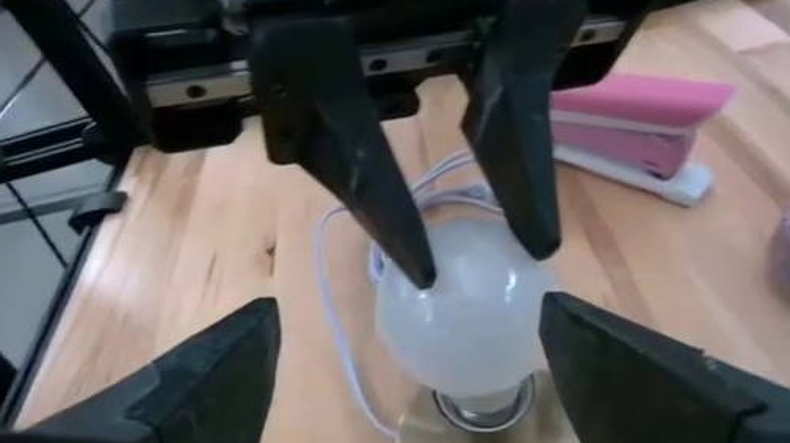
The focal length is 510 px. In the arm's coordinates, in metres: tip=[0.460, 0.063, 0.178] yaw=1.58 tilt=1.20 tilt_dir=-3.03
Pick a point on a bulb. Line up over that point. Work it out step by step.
Bulb: pixel (469, 326)
Spot straight below the gripper: below the picture
Offset right in the picture ≈ 0.010 m
Offset up in the picture ≈ 0.021 m
Picture right, in the arm's axes = (cos(yaw), sin(yaw)) = (cos(1.58), sin(1.58)) = (-0.009, 1.000)
Picture up, in the arm's axes = (-sin(yaw), cos(yaw)) = (-1.000, -0.009)
Move = offset right × picture right + offset up × picture up = 0.010 × (-0.009, 1.000) + 0.021 × (-1.000, -0.009) = (-0.021, 0.010) m
New position = tip + move = (0.460, 0.063) + (-0.021, 0.010) = (0.439, 0.073) m
Length of the move = √((-0.021)² + 0.010²) = 0.023 m
Lined up before the move (within 0.02 m)? 0.023 ≥ 0.02, so no
